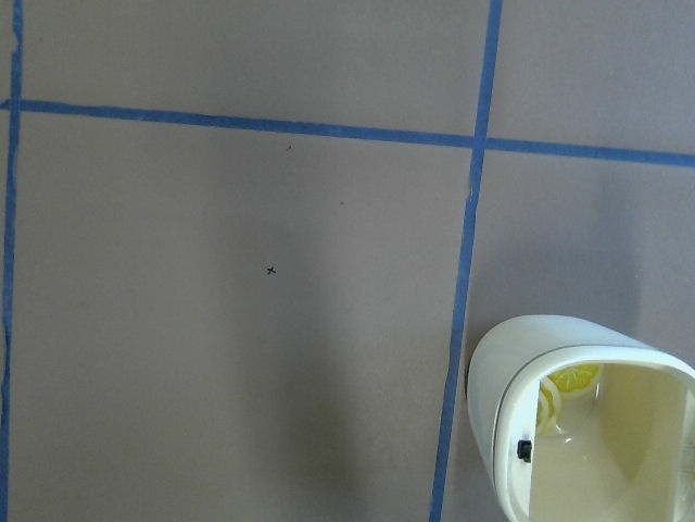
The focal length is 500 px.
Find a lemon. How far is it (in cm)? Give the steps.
Position in the image: (576, 381)
Edge pixels: (554, 385), (599, 376)
Apparent span = √((599 − 554)² + (385 − 376)²) = 46 px
True span ≈ 3.9 cm
Distance from the camera = focal length × true span / apparent span = 500 × 3.9 / 46 = 42.4 cm
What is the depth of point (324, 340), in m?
0.442
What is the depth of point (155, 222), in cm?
43.8
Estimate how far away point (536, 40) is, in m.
0.410
